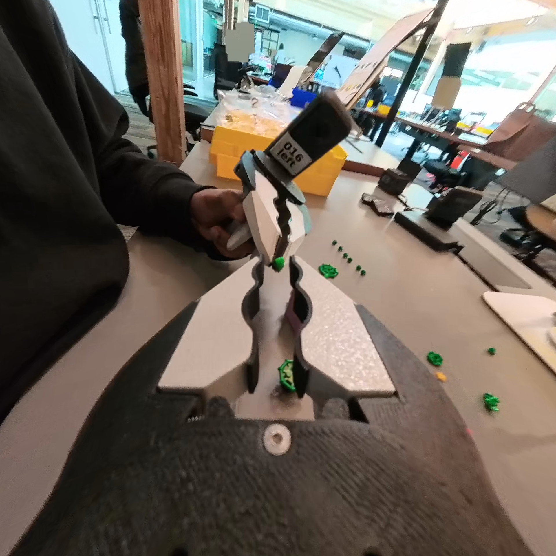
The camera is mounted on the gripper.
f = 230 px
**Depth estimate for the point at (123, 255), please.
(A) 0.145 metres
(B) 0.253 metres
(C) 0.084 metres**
B

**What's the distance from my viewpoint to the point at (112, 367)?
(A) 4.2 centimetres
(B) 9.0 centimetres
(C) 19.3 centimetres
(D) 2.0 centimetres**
C

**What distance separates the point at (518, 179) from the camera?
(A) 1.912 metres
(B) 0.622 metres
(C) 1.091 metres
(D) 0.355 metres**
D

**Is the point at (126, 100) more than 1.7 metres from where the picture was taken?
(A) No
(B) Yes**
B

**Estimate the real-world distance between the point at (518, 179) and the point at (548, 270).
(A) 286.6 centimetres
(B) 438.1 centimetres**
A

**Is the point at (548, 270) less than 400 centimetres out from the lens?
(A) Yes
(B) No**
A

